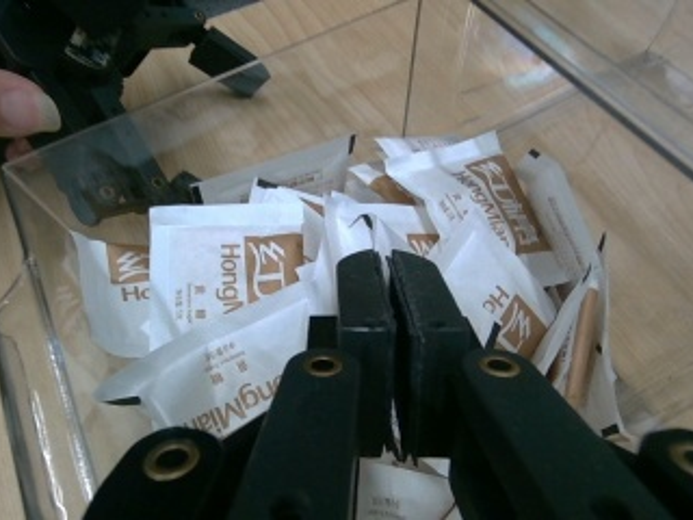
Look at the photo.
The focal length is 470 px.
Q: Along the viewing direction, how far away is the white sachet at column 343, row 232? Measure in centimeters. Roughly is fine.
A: 15
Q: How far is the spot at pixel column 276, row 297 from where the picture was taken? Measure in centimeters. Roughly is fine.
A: 13
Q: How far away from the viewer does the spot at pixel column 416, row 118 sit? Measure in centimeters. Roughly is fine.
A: 21
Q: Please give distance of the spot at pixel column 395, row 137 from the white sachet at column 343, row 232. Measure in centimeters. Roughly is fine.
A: 7
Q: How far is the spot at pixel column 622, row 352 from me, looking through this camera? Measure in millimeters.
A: 200
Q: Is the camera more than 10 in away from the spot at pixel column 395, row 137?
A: no
